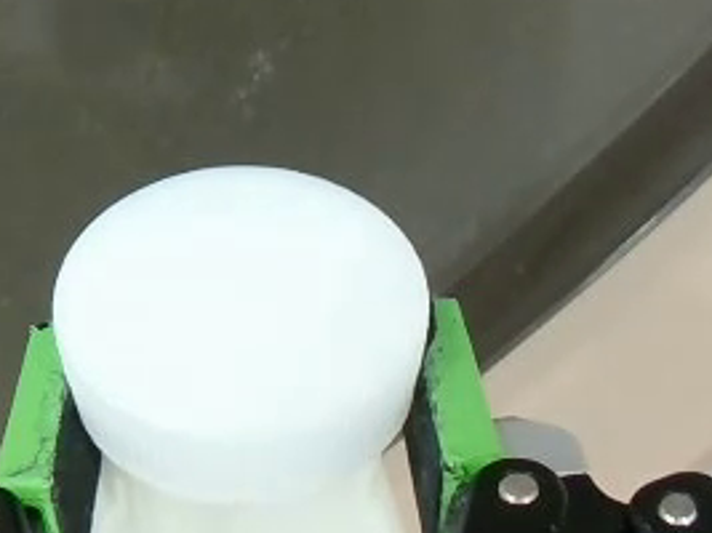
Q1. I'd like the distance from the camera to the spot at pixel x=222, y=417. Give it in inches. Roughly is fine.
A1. 5

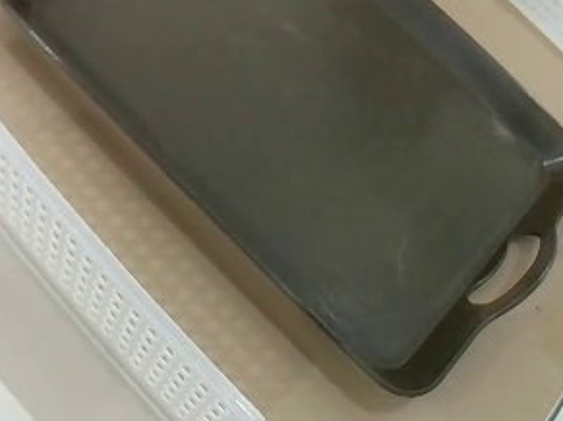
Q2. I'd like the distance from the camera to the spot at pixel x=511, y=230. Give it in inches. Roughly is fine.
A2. 20

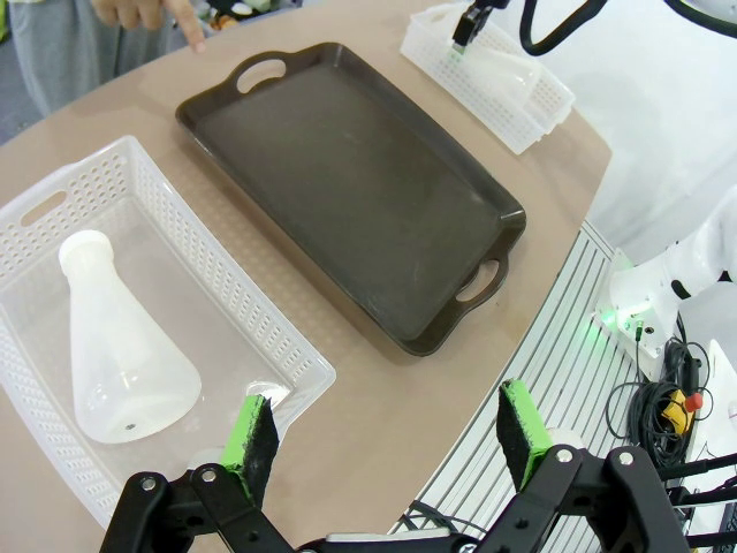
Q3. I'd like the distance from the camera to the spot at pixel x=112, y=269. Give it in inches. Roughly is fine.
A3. 12

